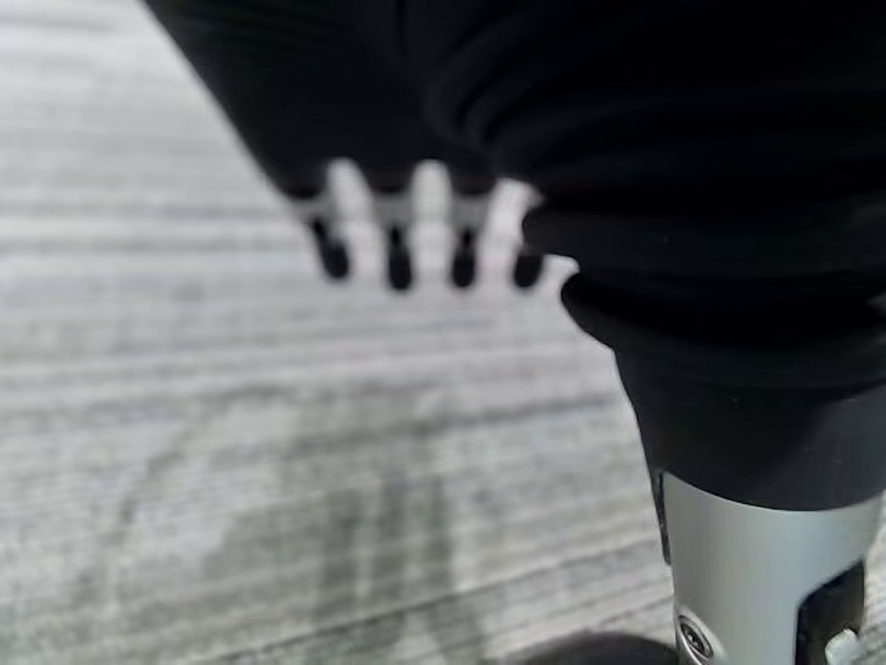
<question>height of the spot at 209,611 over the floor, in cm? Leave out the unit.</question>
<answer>0.0</answer>
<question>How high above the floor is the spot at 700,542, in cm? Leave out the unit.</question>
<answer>15.5</answer>
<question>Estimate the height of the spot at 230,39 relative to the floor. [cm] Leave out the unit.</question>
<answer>20.1</answer>
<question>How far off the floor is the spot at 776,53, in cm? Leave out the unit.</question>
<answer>22.6</answer>
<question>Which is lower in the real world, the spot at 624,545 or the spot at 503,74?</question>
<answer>spot at 624,545</answer>
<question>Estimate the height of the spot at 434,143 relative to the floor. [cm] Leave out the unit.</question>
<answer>18.7</answer>
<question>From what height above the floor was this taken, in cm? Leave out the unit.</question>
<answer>24.0</answer>
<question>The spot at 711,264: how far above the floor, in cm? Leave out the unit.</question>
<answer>20.6</answer>
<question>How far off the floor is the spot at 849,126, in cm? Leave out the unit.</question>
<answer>22.3</answer>
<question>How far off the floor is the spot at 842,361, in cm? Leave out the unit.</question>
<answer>20.2</answer>
